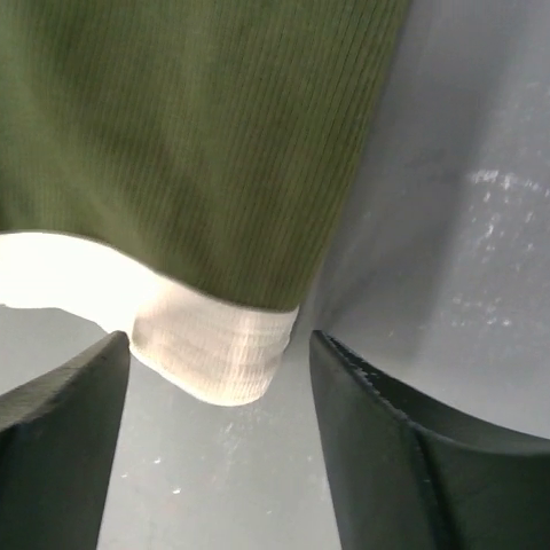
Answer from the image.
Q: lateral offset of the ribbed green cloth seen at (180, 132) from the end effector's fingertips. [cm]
1.0 cm left
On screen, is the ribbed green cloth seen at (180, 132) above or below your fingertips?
above
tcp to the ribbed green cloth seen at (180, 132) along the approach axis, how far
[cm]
3.2 cm
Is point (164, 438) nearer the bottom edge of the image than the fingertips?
yes
